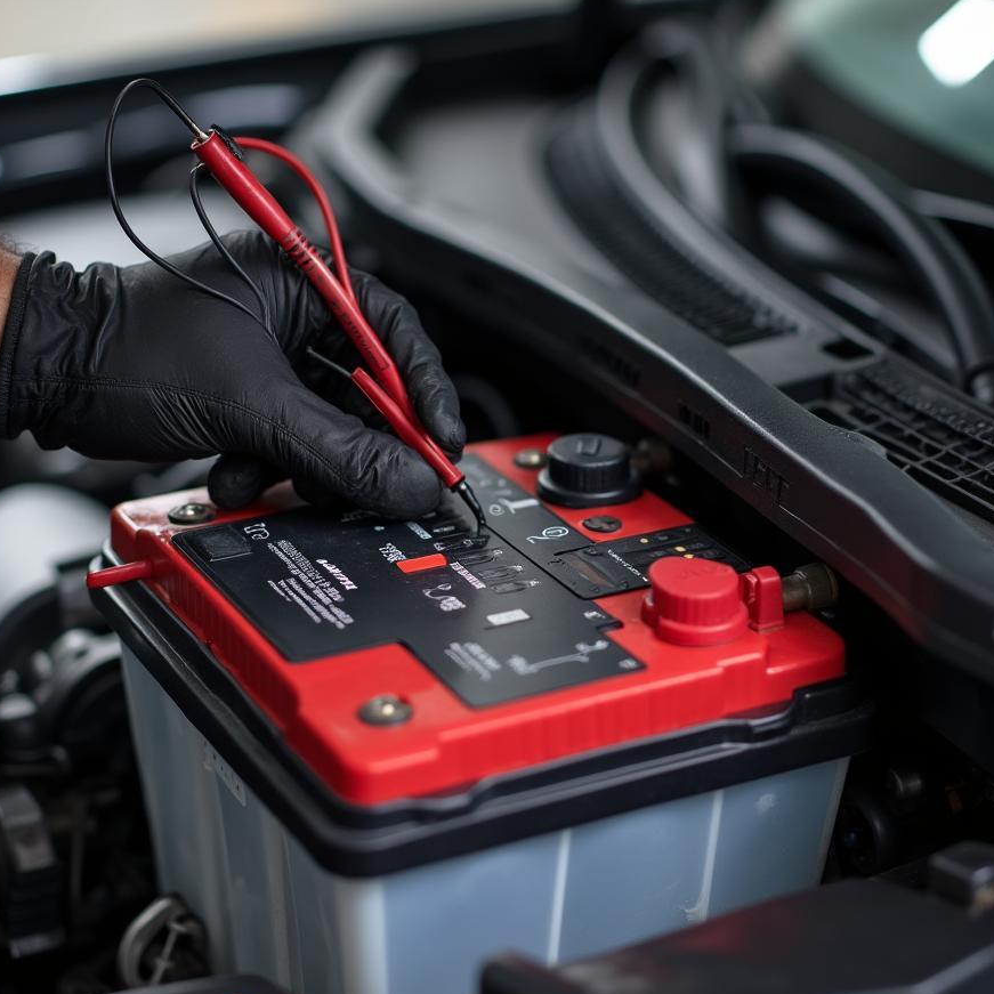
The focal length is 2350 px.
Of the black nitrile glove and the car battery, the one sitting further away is the black nitrile glove.
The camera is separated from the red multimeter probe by 35.3 inches.
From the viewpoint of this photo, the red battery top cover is 29.8 inches away.
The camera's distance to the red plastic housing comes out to 29.8 inches.
